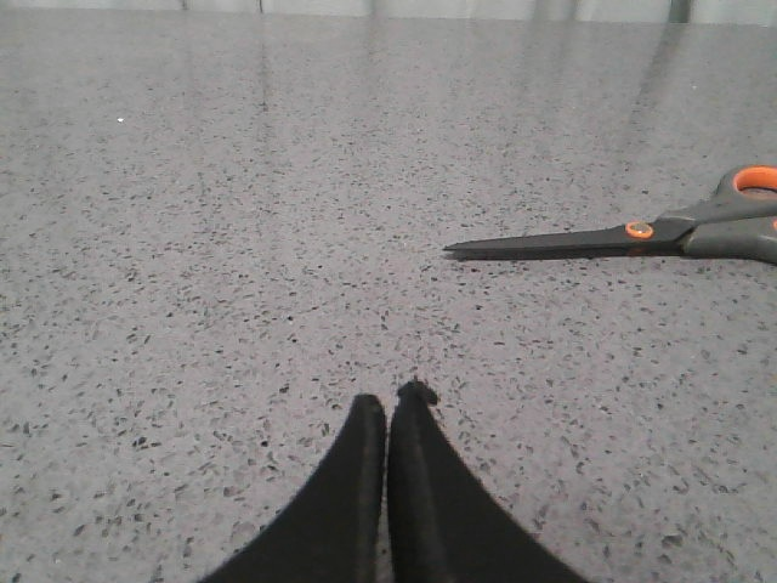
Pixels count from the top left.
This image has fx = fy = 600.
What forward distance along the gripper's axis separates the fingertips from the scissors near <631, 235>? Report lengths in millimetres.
134 mm

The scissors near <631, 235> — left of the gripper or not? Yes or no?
no

